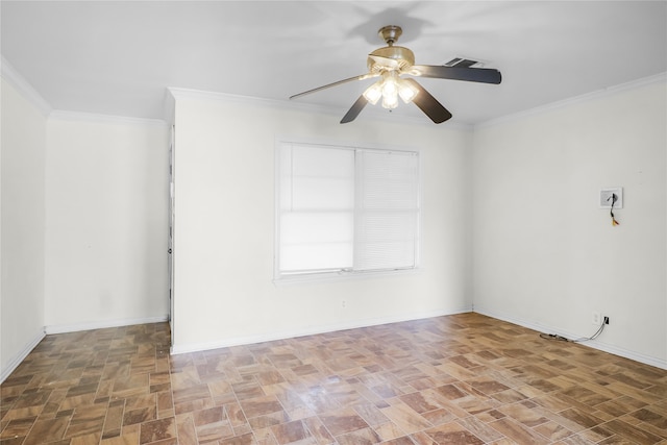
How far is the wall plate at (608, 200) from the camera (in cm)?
372.1
